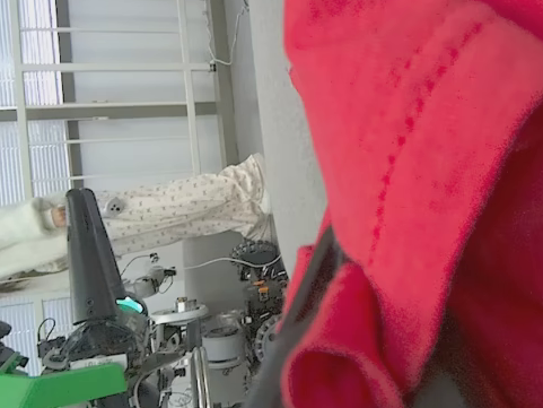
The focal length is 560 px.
- the surface at (108, 32) z-depth: 3.2 m
- distance from camera to the surface at (101, 126): 3.2 m
- distance from camera to the surface at (148, 36): 3.3 m
- 3D dist the surface at (148, 36) to the surface at (15, 16): 0.7 m
- the surface at (108, 32) → the surface at (157, 54) length: 0.3 m
- the surface at (42, 133) camera distance: 3.1 m
